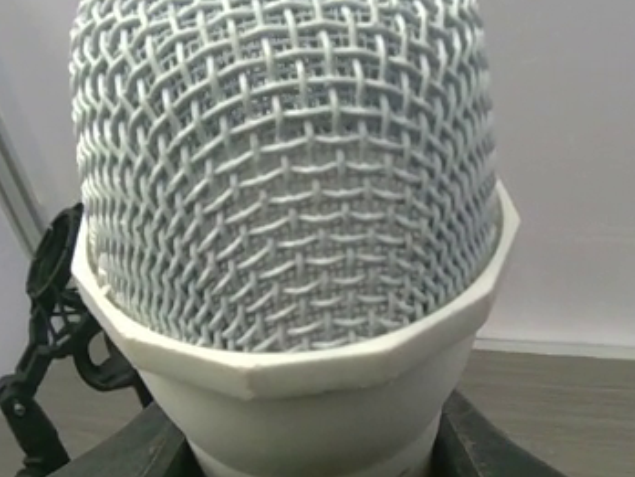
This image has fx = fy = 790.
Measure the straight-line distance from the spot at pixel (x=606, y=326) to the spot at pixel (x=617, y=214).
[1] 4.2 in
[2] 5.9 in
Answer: 1
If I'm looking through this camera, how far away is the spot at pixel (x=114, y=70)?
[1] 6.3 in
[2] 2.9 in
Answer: 2
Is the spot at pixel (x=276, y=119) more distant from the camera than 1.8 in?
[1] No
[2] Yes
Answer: 2
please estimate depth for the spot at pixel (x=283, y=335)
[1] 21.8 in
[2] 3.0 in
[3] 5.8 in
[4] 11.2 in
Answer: 2
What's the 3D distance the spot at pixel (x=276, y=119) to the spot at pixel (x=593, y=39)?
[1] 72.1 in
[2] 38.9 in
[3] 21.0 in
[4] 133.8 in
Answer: 3
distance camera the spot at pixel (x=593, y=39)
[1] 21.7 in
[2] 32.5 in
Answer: 1
